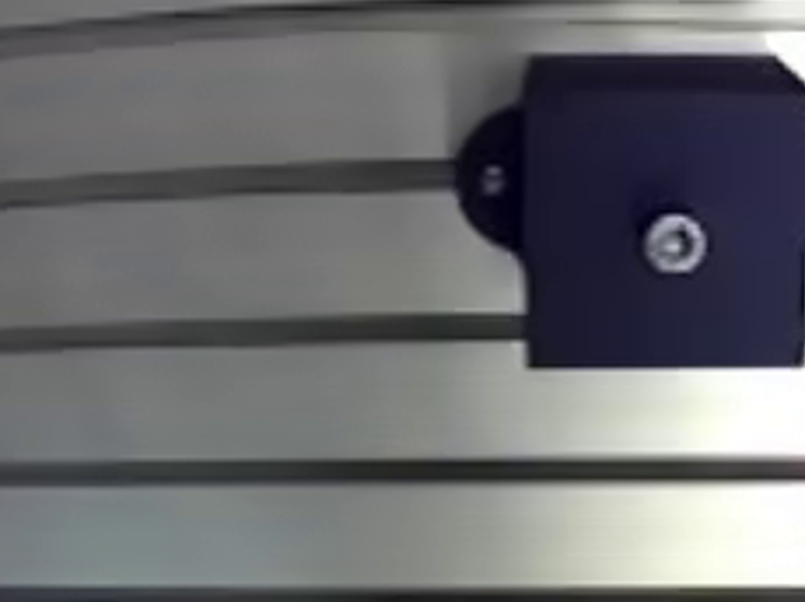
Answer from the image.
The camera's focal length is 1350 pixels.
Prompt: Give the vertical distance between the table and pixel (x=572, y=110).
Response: 71 millimeters.

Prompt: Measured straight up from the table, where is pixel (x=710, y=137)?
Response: 70 millimeters.

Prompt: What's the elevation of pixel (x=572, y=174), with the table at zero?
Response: 71 millimeters.

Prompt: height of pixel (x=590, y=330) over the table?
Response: 71 millimeters.

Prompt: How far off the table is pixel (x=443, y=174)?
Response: 0 millimeters.

